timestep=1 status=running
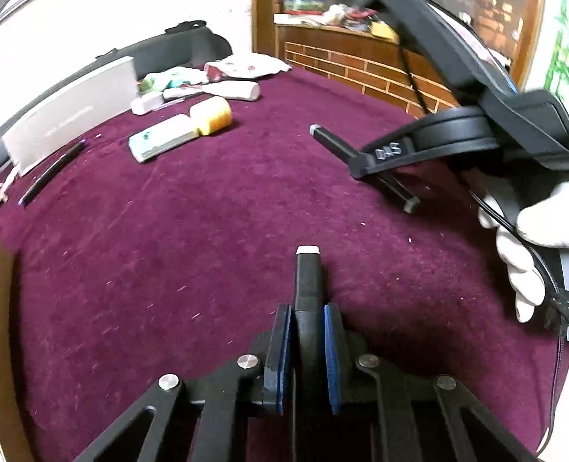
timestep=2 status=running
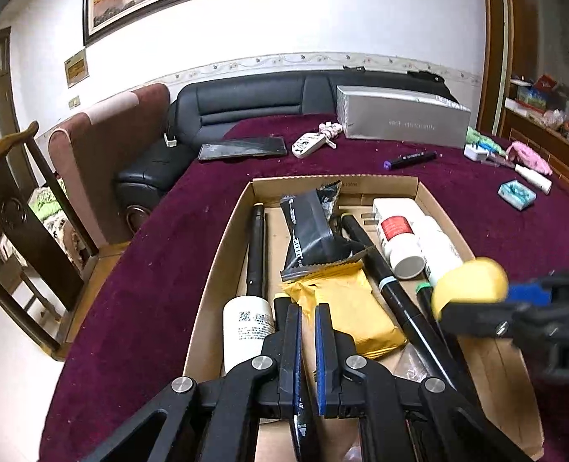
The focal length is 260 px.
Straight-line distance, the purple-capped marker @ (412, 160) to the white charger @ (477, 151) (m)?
0.19 meters.
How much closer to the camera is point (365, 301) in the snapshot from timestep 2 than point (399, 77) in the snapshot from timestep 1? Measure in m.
0.56 meters.
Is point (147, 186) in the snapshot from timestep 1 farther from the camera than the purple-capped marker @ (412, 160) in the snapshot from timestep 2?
No.
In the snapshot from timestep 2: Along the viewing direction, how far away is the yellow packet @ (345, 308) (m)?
0.15 meters.
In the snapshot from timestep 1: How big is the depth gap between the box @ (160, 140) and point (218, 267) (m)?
0.09 meters.
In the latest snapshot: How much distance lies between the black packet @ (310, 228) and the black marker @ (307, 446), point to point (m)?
0.15 meters.
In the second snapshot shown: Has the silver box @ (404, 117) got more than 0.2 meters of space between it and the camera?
Yes.
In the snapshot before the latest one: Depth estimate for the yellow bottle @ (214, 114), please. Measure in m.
0.26 meters.
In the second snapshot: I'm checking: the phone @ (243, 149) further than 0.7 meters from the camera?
No.
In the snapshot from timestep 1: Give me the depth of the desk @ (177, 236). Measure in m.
0.18 meters.
